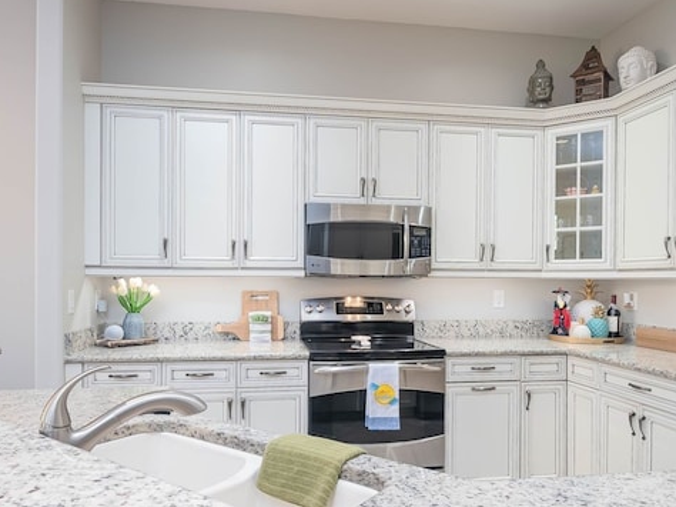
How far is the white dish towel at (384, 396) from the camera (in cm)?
280.9
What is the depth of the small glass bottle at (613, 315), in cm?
333.0
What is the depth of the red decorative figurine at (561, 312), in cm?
352.0
